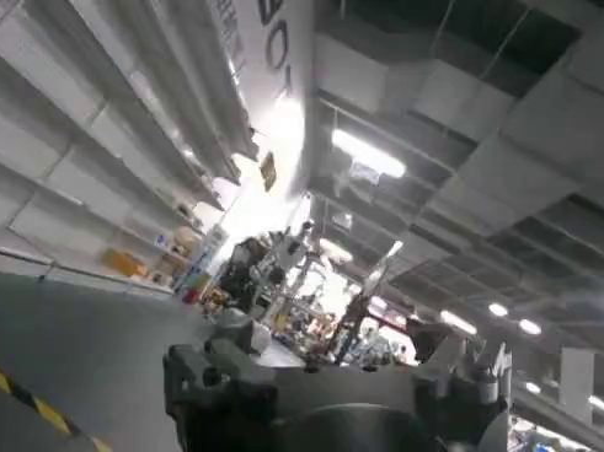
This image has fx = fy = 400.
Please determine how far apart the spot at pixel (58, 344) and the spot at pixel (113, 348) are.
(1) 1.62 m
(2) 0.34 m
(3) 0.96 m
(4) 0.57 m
(2)
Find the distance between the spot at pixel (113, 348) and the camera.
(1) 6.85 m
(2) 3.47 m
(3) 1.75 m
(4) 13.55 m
(3)
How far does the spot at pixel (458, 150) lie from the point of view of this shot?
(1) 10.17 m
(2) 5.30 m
(2)
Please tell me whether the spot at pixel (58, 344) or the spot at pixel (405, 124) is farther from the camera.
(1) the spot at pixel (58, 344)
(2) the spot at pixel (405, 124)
(2)
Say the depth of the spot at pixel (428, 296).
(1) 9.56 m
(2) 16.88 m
(1)
